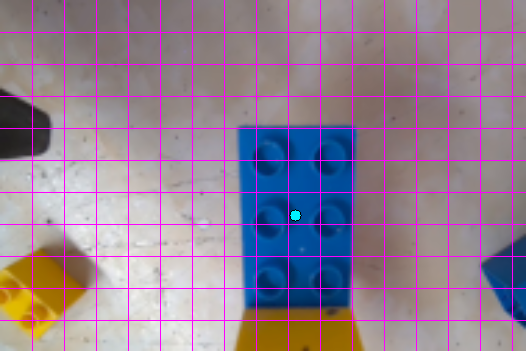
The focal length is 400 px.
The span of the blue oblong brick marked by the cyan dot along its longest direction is 2 inches.
